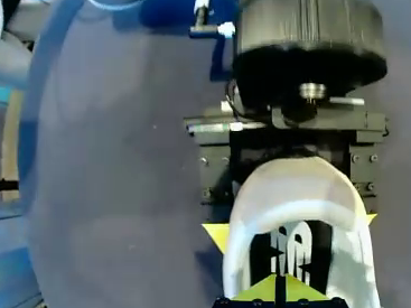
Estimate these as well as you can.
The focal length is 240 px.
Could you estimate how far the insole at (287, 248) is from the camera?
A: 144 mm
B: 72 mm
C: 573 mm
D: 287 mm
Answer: A: 144 mm
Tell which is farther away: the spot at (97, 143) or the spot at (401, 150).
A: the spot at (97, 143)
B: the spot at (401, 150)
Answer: A: the spot at (97, 143)
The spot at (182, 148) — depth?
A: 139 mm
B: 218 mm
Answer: B: 218 mm
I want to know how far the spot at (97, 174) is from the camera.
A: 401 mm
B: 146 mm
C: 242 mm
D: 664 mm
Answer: C: 242 mm
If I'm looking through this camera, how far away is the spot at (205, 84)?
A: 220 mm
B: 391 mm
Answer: A: 220 mm
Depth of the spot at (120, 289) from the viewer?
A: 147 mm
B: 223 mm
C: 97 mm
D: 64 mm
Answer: B: 223 mm
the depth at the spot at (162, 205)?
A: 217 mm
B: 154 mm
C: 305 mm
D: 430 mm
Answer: A: 217 mm
